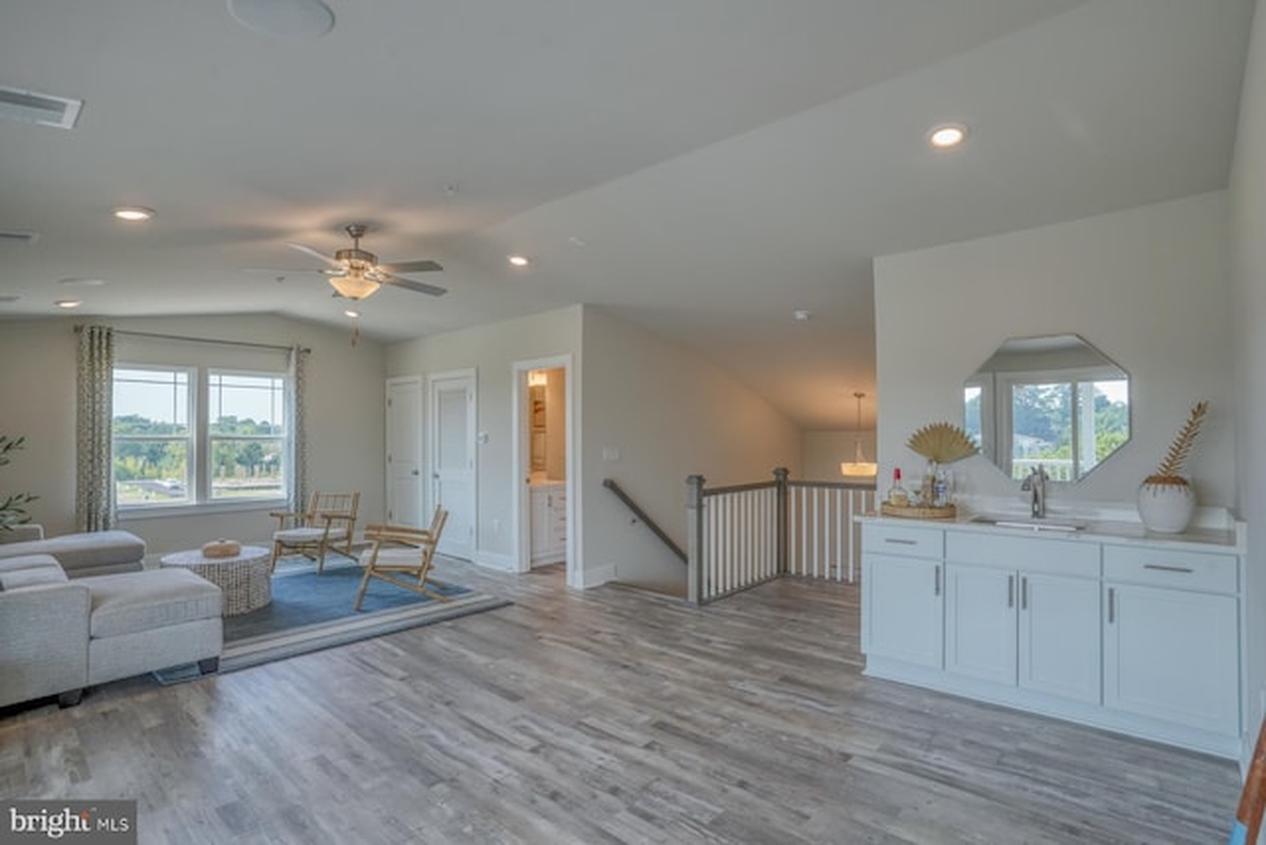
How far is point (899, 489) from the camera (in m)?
3.908
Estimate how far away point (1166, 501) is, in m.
2.973
